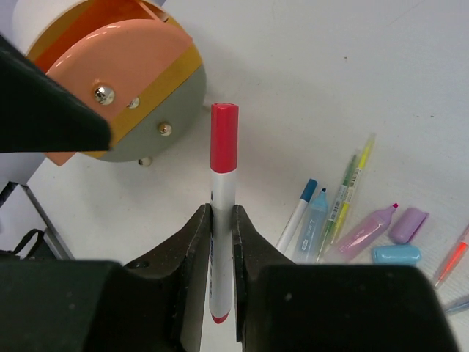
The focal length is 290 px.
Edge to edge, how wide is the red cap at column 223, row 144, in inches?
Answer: 0.5 inches
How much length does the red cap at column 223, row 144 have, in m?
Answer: 0.031 metres
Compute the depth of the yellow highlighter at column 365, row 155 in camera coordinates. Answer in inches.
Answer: 14.4 inches
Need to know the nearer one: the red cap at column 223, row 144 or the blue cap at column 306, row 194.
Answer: the red cap
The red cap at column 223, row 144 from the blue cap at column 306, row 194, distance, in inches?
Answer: 10.6 inches
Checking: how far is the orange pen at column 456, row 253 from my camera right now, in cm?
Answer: 28.9 centimetres
